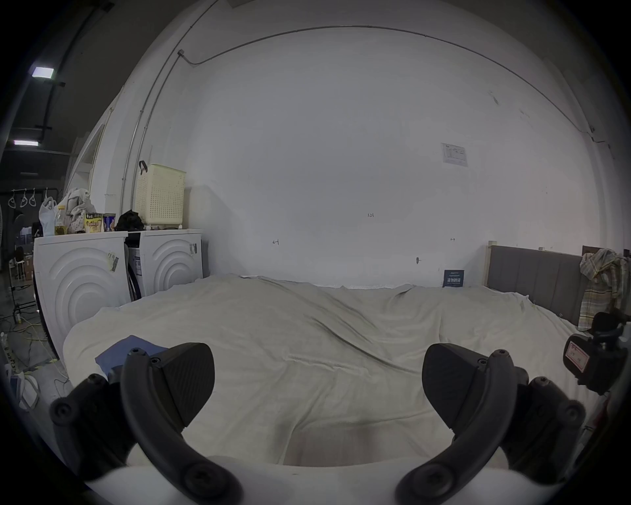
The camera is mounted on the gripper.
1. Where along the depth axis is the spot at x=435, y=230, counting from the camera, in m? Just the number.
1.112
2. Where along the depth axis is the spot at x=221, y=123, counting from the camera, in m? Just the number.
1.300
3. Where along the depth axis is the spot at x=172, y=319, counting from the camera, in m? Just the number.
0.532
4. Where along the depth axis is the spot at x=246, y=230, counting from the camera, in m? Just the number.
1.340
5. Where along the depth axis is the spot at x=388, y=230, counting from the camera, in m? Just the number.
1.169
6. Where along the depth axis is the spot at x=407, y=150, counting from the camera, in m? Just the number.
1.089
